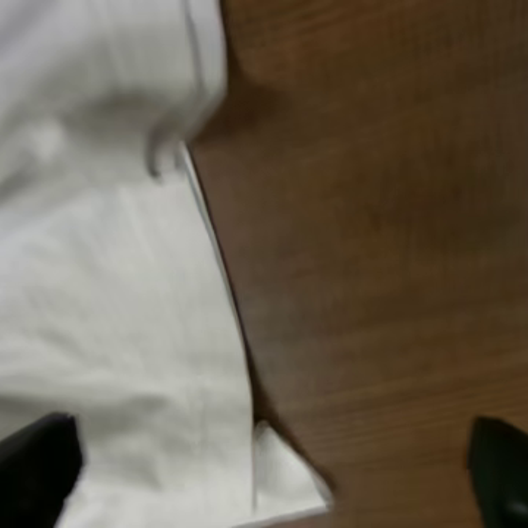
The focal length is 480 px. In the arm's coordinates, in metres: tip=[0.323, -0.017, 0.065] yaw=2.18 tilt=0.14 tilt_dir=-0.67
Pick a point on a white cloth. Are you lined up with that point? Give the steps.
White cloth: pixel (19, 295)
Going straight down, the gripper lands at: (305, 262)
Error right in the picture ≈ -0.114 m
Error up in the picture ≈ -0.024 m
Picture right, in the arm's axes = (cos(yaw), sin(yaw)) = (cos(2.18), sin(2.18)) = (-0.572, 0.820)
Picture up, in the arm's axes = (-sin(yaw), cos(yaw)) = (-0.820, -0.572)
Move = error right × picture right + error up × picture up = -0.114 × (-0.572, 0.820) + (-0.024) × (-0.820, -0.572) = (0.085, -0.080) m
New position = tip + move = (0.323, -0.017) + (0.085, -0.080) = (0.408, -0.097) m
Distance to move = √(0.085² + (-0.080)²) = 0.117 m
Lined up (within 0.02 m)? 0.117 ≥ 0.02, so no
